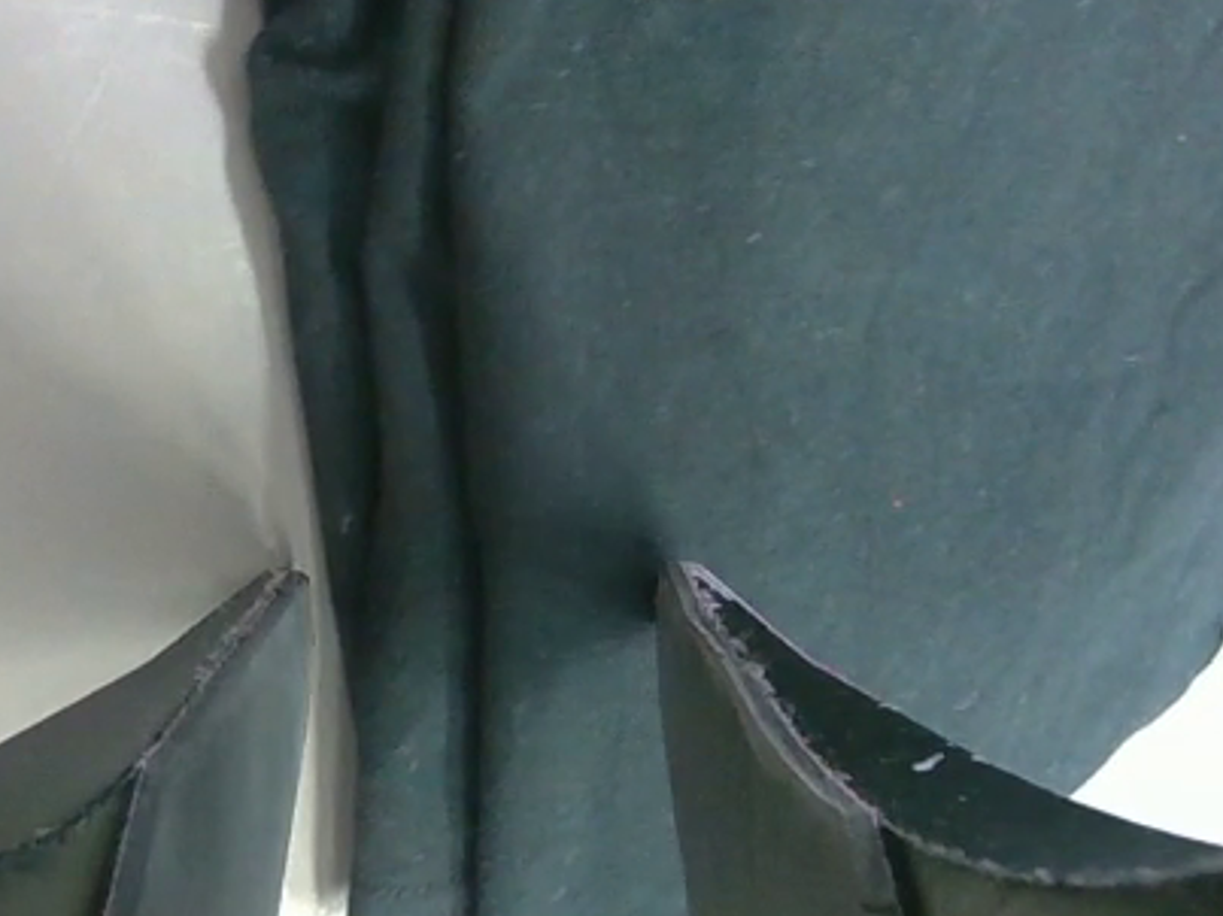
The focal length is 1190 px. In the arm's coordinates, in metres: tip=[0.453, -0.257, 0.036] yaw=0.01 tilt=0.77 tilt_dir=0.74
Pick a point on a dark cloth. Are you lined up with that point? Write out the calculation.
Dark cloth: pixel (842, 150)
Going straight down, the gripper lands at: (478, 594)
Error right in the image ~ 0.049 m
Error up in the image ~ 0.052 m
Image right, in the arm's axes = (cos(yaw), sin(yaw)) = (cos(0.01), sin(0.01)) = (1.000, 0.010)
Image up, in the arm's axes = (-sin(yaw), cos(yaw)) = (-0.010, 1.000)
Move = error right * image right + error up * image up = 0.049 * (1.000, 0.010) + 0.052 * (-0.010, 1.000) = (0.048, 0.052) m
Goal = tip + move = (0.453, -0.257) + (0.048, 0.052) = (0.501, -0.205) m
Length of the move = sqrt(0.048**2 + 0.052**2) = 0.071 m
Lined up (within 0.02 m)? 0.071 >= 0.02, so no
